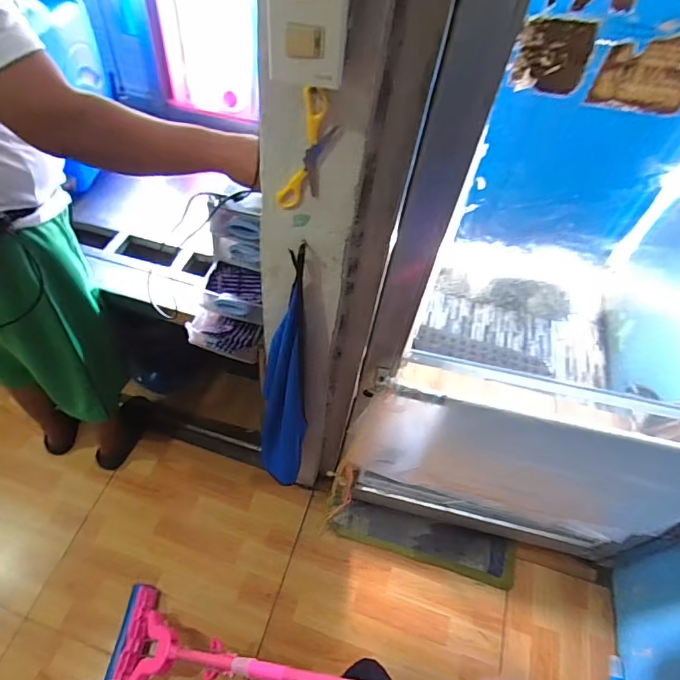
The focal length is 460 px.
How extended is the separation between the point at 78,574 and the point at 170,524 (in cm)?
27.9

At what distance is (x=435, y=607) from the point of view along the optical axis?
4.262 feet

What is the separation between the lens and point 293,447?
102.7 centimetres

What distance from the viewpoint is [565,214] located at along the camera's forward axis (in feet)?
2.045

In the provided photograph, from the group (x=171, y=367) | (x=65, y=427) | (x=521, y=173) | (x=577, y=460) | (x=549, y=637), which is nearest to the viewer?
(x=521, y=173)

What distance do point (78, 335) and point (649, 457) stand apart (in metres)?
1.180

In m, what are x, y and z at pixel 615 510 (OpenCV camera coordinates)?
(0.616, 0.389, 1.070)

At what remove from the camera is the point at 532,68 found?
50.4 cm

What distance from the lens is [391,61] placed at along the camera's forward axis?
1.767 feet

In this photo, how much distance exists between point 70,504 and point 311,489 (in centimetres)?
76.9

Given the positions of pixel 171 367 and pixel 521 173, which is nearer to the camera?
pixel 521 173

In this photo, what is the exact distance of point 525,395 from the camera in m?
1.424

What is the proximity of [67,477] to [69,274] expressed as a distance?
2.740ft

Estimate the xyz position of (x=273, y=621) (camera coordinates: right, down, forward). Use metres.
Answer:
(-0.189, 0.793, 1.206)

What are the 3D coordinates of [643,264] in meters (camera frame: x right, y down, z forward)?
(1.179, -0.282, 1.968)

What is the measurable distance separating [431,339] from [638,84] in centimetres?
147.3

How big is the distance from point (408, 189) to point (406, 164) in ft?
0.116

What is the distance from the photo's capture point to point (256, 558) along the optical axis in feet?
4.271

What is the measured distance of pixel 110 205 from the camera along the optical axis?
130.1cm

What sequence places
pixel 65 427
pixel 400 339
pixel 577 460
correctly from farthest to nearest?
pixel 65 427 → pixel 577 460 → pixel 400 339

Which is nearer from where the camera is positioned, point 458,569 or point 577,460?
point 577,460

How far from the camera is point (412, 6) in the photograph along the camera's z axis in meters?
0.500

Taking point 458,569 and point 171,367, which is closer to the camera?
point 458,569
